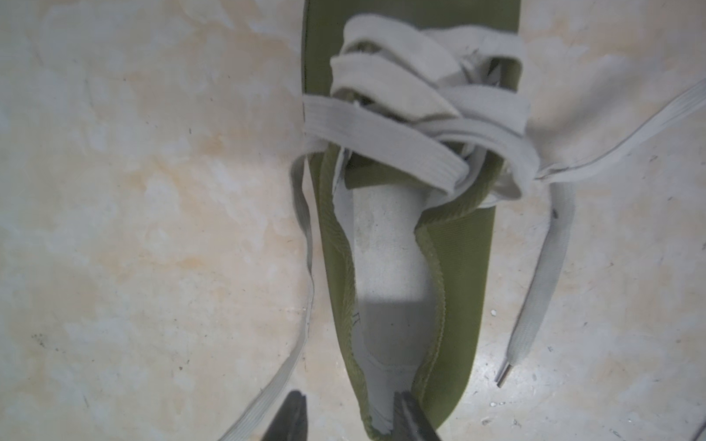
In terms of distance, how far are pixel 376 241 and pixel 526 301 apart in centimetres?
10.2

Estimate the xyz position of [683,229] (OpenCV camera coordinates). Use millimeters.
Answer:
(196, 5, 181)

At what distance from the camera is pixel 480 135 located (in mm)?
92

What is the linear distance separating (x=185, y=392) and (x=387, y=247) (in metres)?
0.174

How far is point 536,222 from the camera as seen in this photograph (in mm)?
182

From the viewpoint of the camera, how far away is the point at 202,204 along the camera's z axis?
0.183 meters

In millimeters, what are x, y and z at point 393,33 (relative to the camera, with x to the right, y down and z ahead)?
(12, -54, 94)

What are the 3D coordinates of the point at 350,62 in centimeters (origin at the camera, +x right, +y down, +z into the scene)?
(-0.1, -4.5, 9.2)

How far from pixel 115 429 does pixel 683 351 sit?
397mm

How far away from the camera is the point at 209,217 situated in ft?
0.603

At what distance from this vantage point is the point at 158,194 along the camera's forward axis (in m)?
0.182

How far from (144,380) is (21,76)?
0.648 ft

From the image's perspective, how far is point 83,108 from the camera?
0.576 feet

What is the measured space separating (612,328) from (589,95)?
0.135 metres

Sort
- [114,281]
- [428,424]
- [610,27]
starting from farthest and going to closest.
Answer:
[114,281] → [610,27] → [428,424]

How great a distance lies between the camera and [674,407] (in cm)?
19.7

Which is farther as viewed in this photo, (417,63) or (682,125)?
(682,125)

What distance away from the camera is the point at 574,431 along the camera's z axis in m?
0.200

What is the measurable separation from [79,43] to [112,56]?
20mm

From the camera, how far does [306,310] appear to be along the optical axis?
0.621ft

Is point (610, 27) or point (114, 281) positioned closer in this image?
point (610, 27)

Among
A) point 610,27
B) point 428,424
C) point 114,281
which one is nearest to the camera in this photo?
point 428,424
